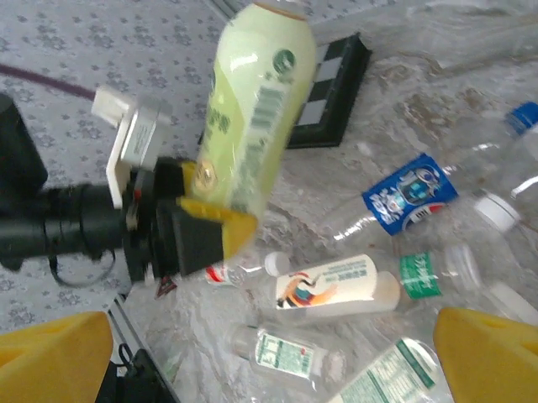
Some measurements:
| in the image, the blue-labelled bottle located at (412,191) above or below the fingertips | above |
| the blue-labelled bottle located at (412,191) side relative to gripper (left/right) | right |
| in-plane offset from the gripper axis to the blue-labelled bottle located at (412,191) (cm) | right: 13.8, then down: 5.5 |
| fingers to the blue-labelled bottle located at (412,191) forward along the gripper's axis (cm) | 22.3 |
